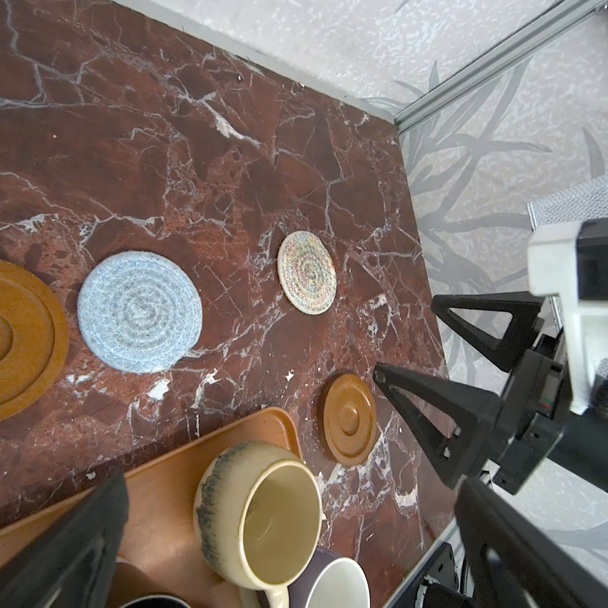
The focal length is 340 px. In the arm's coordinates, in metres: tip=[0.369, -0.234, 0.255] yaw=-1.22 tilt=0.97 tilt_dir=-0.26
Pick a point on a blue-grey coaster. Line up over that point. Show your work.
Blue-grey coaster: pixel (138, 307)
Spot straight below the gripper: (89, 441)
Offset right in the image ≈ 0.022 m
Offset up in the image ≈ 0.105 m
Image right, in the arm's axes = (cos(yaw), sin(yaw)) = (cos(-1.22), sin(-1.22)) = (0.344, -0.939)
Image up, in the arm's axes = (-sin(yaw), cos(yaw)) = (0.939, 0.344)
Move = offset right × image right + offset up × image up = 0.022 × (0.344, -0.939) + 0.105 × (0.939, 0.344) = (0.106, 0.015) m
New position = tip + move = (0.369, -0.234) + (0.106, 0.015) = (0.475, -0.219) m
Distance to move = √(0.106² + 0.015²) = 0.107 m
Already lined up (within 0.02 m)? 0.107 ≥ 0.02, so no
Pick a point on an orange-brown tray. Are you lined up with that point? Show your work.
Orange-brown tray: pixel (158, 545)
Spot straight below the gripper: (89, 441)
Offset right in the image ≈ 0.063 m
Offset up in the image ≈ -0.082 m
Image right, in the arm's axes = (cos(yaw), sin(yaw)) = (cos(-1.22), sin(-1.22)) = (0.344, -0.939)
Image up, in the arm's axes = (-sin(yaw), cos(yaw)) = (0.939, 0.344)
Move = offset right × image right + offset up × image up = 0.063 × (0.344, -0.939) + (-0.082) × (0.939, 0.344) = (-0.055, -0.087) m
New position = tip + move = (0.369, -0.234) + (-0.055, -0.087) = (0.314, -0.321) m
Distance to move = √((-0.055)² + (-0.087)²) = 0.103 m
Lined up (within 0.02 m)? 0.103 ≥ 0.02, so no
